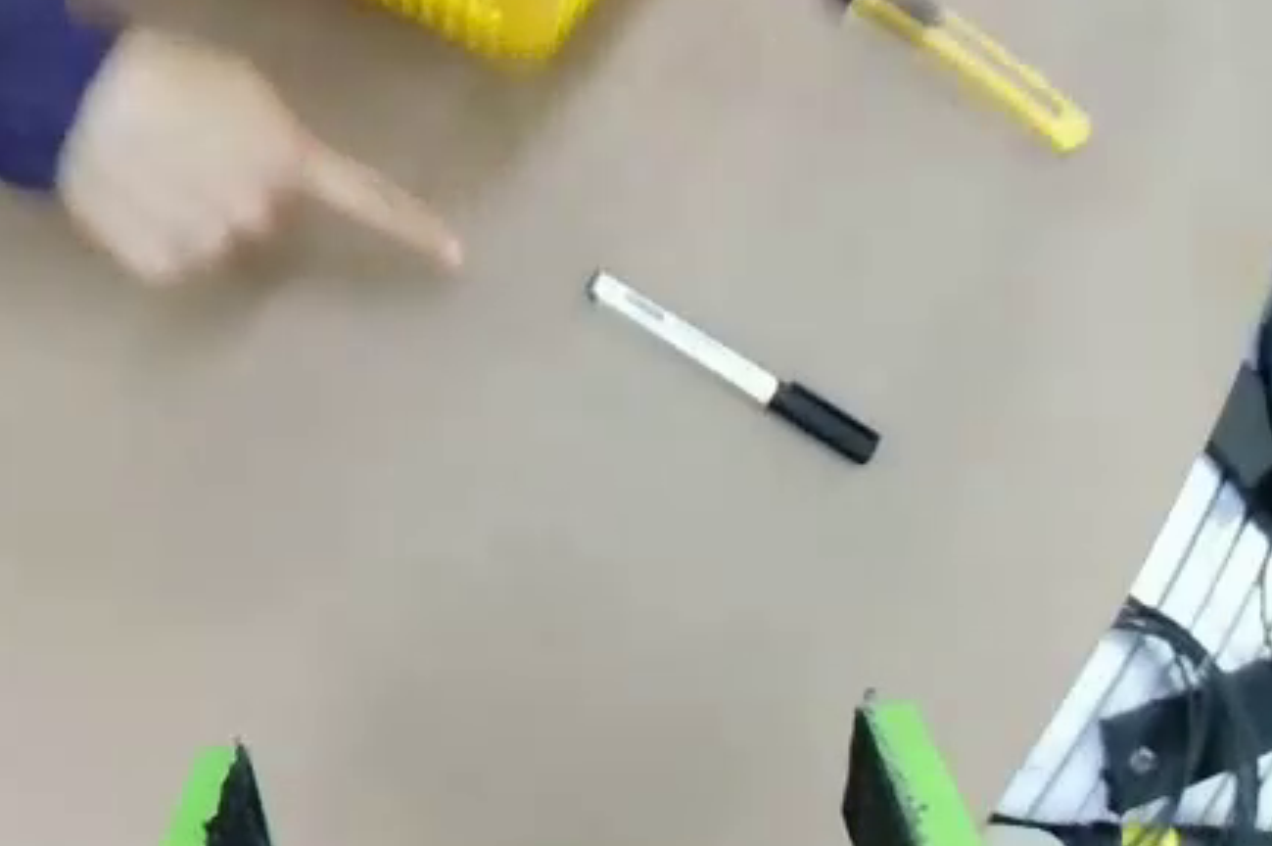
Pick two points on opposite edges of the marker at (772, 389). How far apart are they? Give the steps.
Real size ~ 13.8 cm
Endpoints: (590, 279), (874, 451)
Size in the image = sqrt((874 - 590)**2 + (451 - 279)**2) = 332 px
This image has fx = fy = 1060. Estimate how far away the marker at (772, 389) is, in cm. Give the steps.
Depth = focal length * real size / size in the image = 1060 * 13.8 / 332 = 44.1 cm
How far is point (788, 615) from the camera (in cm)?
41.9
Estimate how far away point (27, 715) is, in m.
0.436
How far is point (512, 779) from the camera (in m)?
0.419
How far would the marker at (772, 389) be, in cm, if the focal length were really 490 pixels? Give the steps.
Depth = focal length * real size / size in the image = 490 * 13.8 / 332 = 20.4 cm
